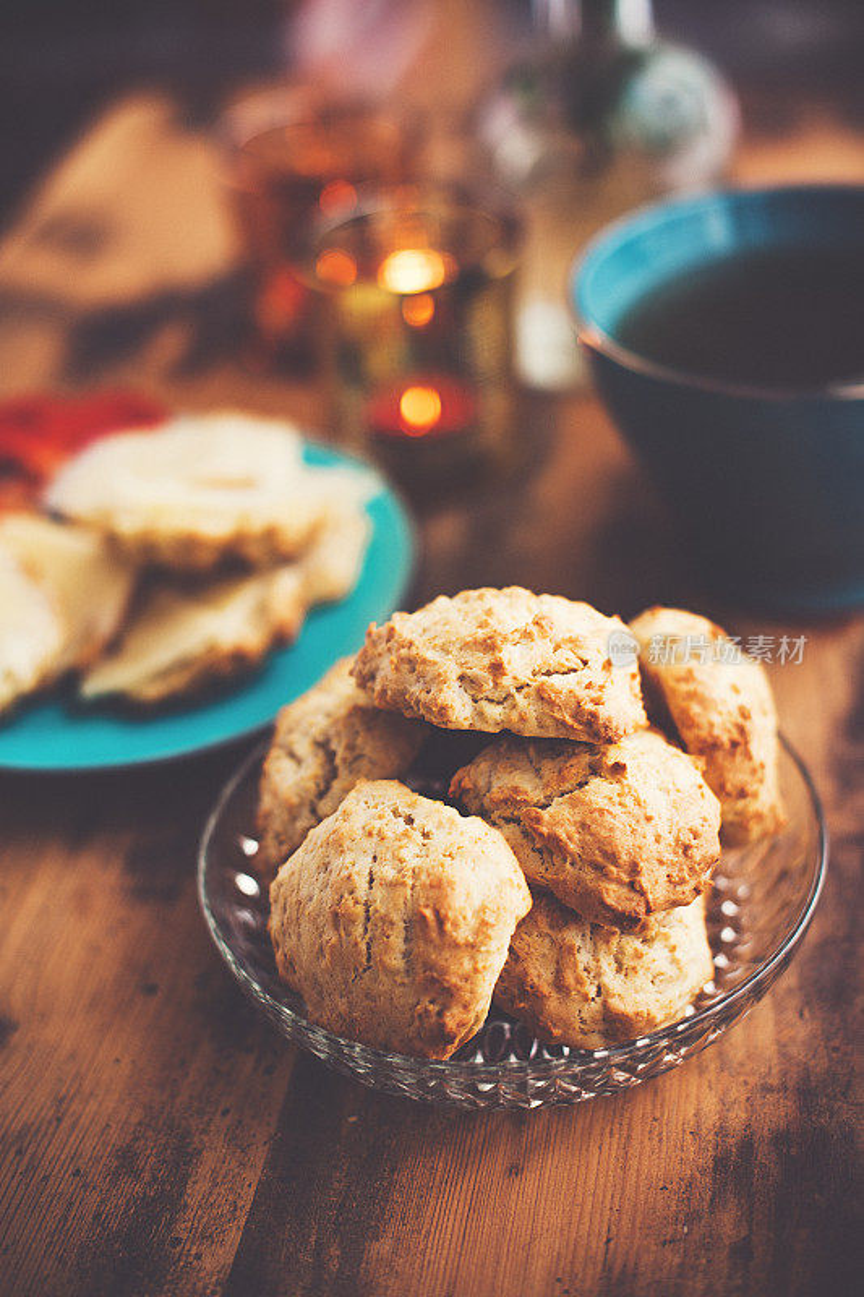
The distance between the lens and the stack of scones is 37 centimetres.
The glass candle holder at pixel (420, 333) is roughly 6 centimetres across.
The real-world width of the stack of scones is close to 13 centimetres.
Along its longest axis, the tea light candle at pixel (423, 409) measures 4 centimetres.
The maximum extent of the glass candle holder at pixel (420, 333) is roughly 10 centimetres.
